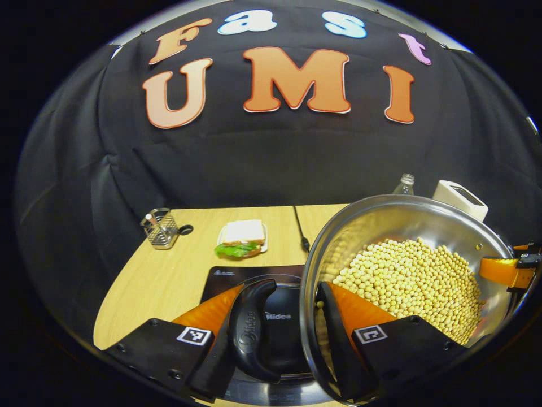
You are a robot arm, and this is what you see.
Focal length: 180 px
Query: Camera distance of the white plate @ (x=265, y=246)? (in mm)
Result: Approximately 472 millimetres
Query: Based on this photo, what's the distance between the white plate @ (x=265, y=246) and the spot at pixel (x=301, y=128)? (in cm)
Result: Approximately 45.0 centimetres
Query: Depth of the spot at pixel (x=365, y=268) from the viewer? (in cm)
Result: Approximately 16.9 centimetres
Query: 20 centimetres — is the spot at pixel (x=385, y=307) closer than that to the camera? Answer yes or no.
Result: Yes
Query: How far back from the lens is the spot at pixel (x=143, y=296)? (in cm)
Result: Approximately 30.0 centimetres
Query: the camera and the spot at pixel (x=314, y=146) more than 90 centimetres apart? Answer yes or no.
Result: No
